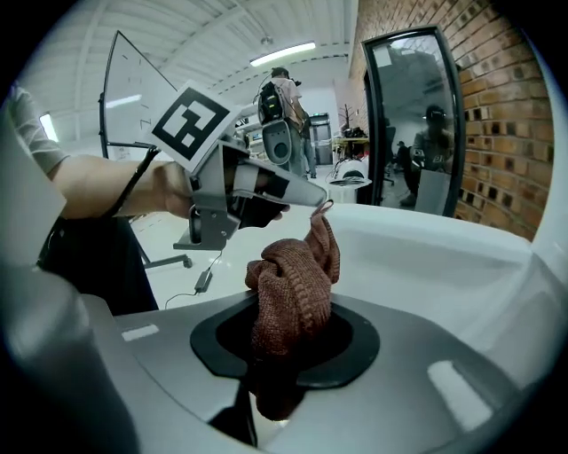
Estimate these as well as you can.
the spot at <185, 118> depth (from camera) = 7.3 centimetres
3D distance between the spot at <185, 118> and the spot at <341, 199> = 77.2 centimetres
measured depth of the spot at <185, 238> = 12.8 centimetres
